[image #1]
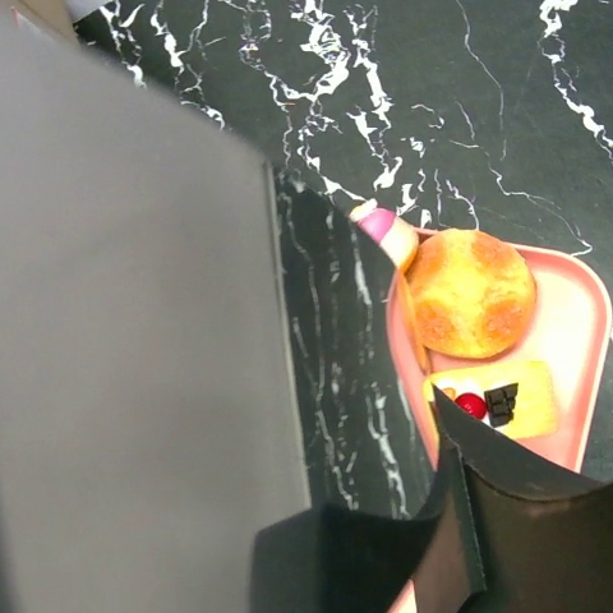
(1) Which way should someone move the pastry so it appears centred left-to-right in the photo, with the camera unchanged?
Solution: left
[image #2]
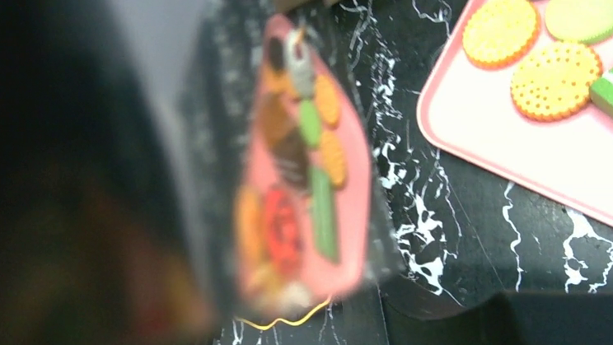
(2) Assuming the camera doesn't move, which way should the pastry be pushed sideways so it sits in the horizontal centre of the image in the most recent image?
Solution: left
